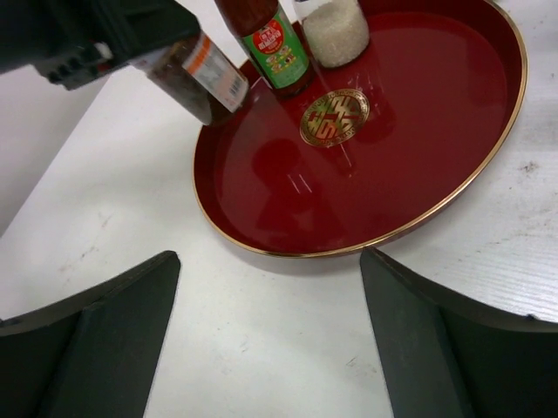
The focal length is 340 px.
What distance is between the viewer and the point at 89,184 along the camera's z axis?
51.7 cm

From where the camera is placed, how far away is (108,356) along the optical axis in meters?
0.090

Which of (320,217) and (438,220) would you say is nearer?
(438,220)

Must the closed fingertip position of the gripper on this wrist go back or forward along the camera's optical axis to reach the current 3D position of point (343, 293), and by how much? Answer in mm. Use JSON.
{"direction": "forward", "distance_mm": 98}

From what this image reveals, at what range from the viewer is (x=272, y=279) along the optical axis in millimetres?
281

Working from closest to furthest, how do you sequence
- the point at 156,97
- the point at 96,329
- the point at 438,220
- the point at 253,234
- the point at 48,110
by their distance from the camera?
the point at 96,329 → the point at 438,220 → the point at 253,234 → the point at 156,97 → the point at 48,110

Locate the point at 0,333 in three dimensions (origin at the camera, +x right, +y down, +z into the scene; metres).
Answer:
(-0.052, 0.023, 0.064)

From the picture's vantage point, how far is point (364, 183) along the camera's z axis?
0.900ft

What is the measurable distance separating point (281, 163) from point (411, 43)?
0.551 feet

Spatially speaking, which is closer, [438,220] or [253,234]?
[438,220]

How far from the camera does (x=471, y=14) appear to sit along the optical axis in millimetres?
291

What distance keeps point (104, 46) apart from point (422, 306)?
226mm

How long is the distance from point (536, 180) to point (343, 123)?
0.158 meters

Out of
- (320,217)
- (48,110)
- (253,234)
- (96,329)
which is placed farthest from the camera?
(48,110)

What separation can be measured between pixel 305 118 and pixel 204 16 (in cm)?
38.9

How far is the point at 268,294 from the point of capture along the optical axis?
0.904ft

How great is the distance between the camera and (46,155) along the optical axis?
679mm

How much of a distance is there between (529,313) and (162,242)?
0.322m

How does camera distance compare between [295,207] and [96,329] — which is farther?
[295,207]

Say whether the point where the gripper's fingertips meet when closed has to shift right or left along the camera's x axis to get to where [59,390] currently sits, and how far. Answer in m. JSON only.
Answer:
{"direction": "left", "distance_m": 0.041}

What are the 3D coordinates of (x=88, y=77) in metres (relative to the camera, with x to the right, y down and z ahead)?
(-0.129, -0.091, 0.228)

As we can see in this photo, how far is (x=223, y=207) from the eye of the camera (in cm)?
34.0

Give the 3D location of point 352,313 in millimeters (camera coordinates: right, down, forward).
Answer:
(50, 70, 237)

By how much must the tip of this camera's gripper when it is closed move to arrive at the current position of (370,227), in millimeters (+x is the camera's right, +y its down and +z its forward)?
(72, -8, 103)

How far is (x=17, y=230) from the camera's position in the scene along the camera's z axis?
56.9 centimetres

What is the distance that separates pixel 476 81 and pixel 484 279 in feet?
0.525

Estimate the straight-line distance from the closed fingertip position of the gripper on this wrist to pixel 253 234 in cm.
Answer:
15.6
